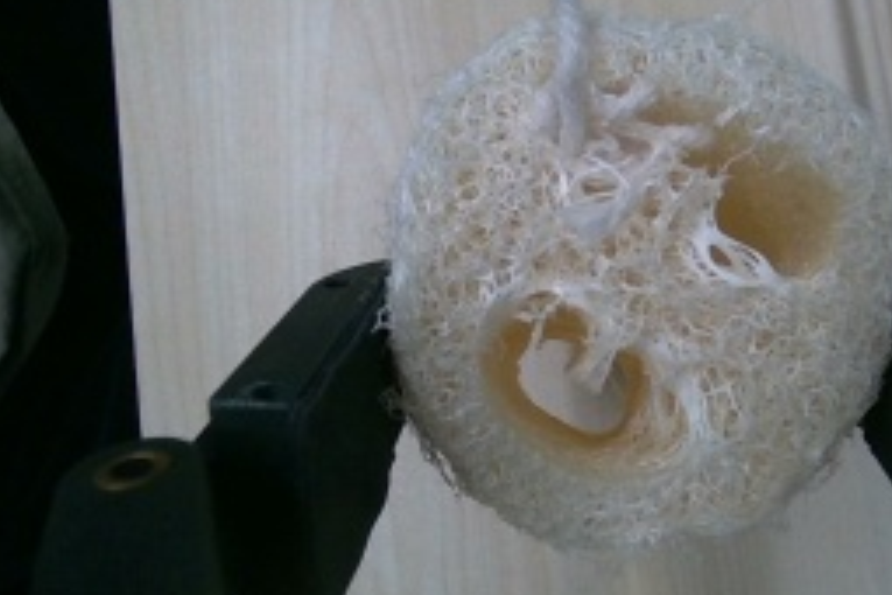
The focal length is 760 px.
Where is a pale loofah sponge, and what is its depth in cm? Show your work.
Location: (645, 260)
Opposite edges: (589, 546), (694, 21)
Apparent size = sqrt((694 - 589)^2 + (546 - 21)^2) = 535 px
True size ≈ 5.0 cm
Depth = focal length * true size / apparent size = 760 * 5.0 / 535 = 7.1 cm
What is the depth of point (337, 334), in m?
0.076
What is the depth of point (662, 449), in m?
0.071
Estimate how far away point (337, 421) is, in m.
0.072
